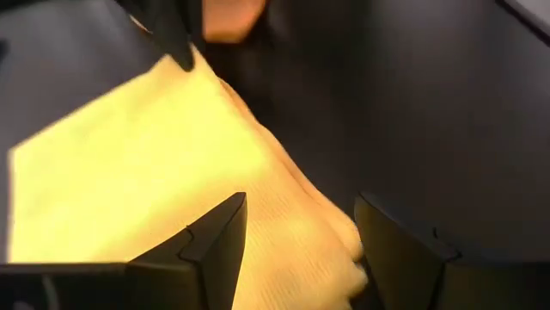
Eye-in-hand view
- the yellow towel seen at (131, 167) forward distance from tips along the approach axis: 2.5 in
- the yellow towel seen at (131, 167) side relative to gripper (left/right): left
